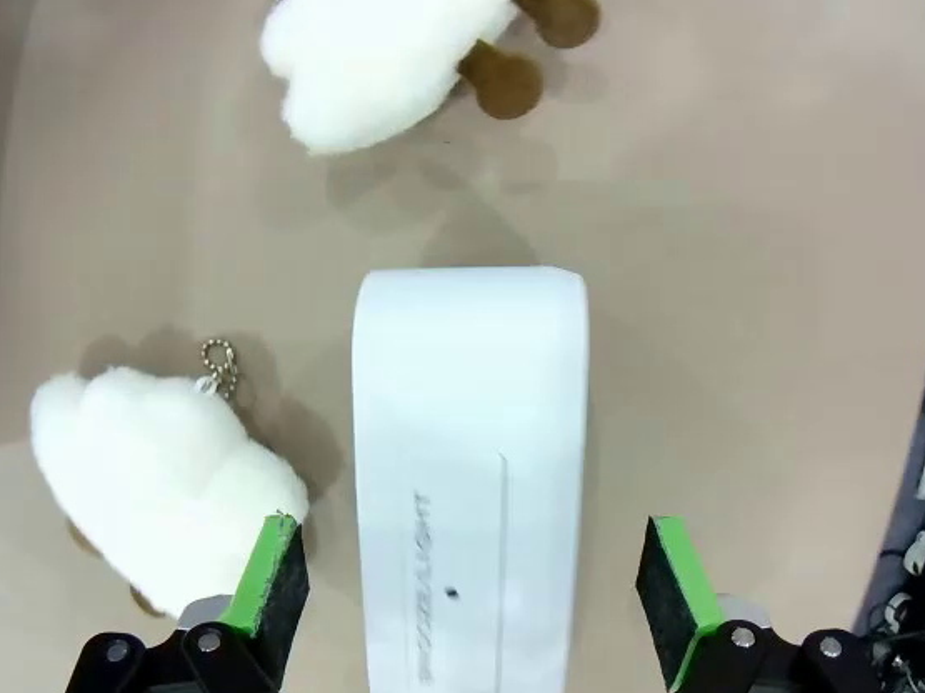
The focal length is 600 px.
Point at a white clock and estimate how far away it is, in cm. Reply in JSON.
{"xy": [470, 468], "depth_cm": 12.1}
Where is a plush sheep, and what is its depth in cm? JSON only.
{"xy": [159, 475], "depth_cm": 16.4}
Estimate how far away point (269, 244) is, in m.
0.18
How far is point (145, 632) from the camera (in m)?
0.22
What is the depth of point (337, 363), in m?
0.19
